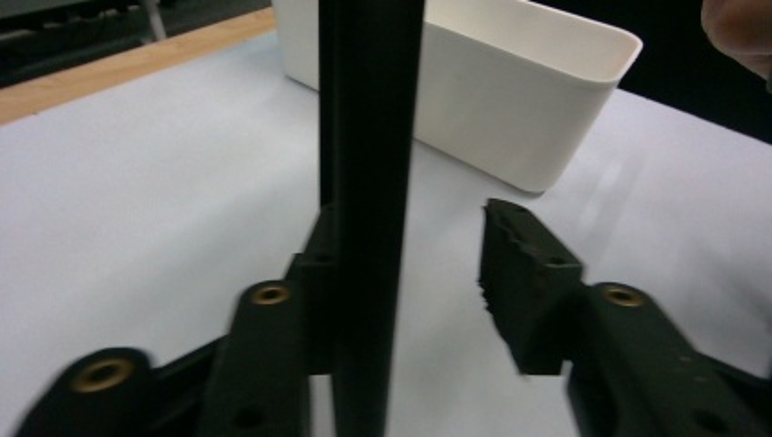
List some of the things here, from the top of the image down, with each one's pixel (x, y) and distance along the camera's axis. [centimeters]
1. black rectangular bar: [372, 50]; 5.9 cm
2. white plastic bin: [510, 90]; 24.3 cm

